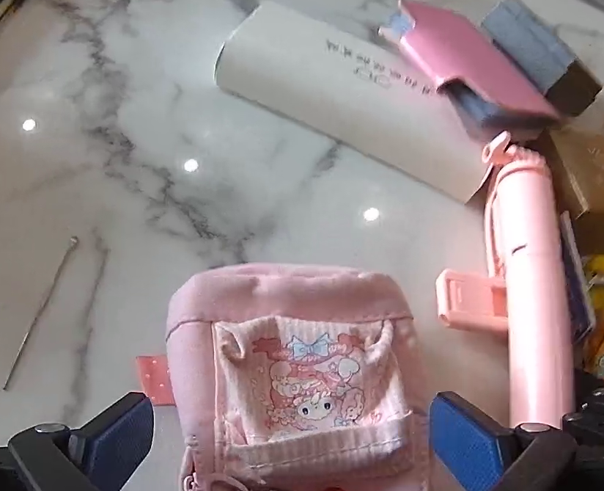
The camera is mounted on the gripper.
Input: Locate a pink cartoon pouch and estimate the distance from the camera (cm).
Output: (293, 339), 17.2 centimetres
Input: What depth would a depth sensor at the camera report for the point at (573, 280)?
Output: 23.0 centimetres
